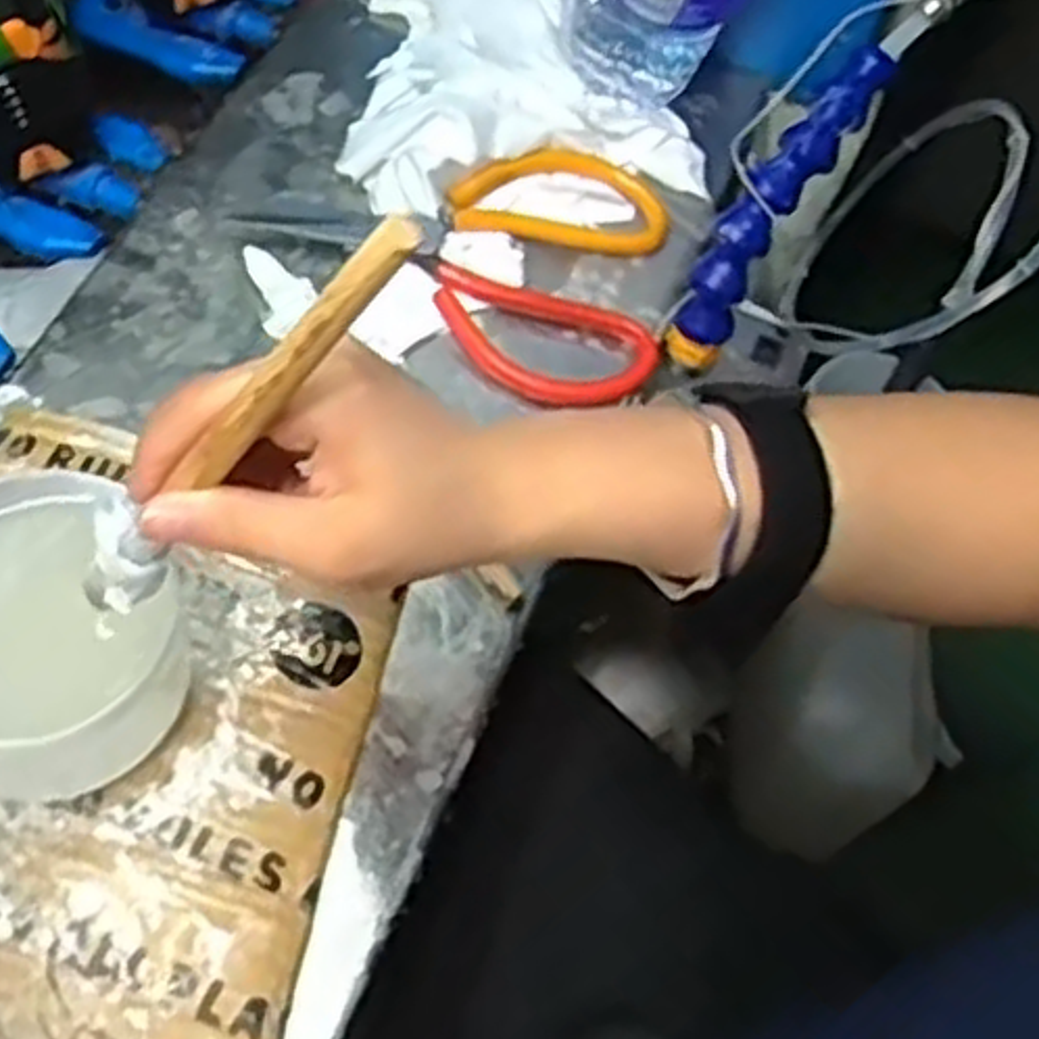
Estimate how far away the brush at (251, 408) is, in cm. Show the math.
Edges: (393, 216), (92, 603)
True size across the line of sight ~ 12.9 cm
Apparent size = sqrt((393 - 92)**2 + (603 - 216)**2) = 490 px
Focal length ~ 1310 px
Depth = focal length * true size / apparent size = 1310 * 12.9 / 490 = 34.5 cm
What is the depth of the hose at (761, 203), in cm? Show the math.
Edges: (872, 46), (675, 364)
True size across the line of sight ~ 15.7 cm
Apparent size = sqrt((872 - 675)**2 + (364 - 46)**2) = 374 px
Depth = focal length * true size / apparent size = 1310 * 15.7 / 374 = 55.0 cm
